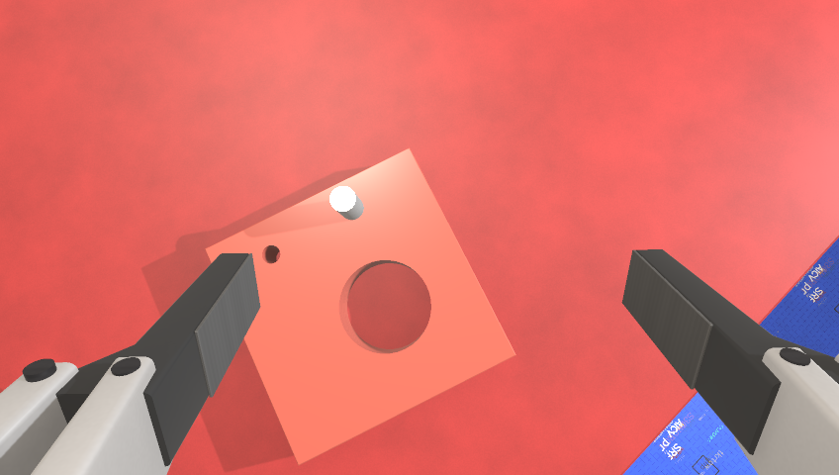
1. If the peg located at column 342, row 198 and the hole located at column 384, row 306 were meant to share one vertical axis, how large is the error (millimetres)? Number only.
57
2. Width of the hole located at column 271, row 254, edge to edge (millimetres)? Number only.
10
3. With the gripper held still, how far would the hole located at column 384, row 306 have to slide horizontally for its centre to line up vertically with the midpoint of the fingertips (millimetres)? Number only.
32
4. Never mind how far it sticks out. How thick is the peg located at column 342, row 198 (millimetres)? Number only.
13
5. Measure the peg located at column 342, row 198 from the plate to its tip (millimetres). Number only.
25
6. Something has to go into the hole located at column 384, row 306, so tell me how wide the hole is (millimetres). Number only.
50
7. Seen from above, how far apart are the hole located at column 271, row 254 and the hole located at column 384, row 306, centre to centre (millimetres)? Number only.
70
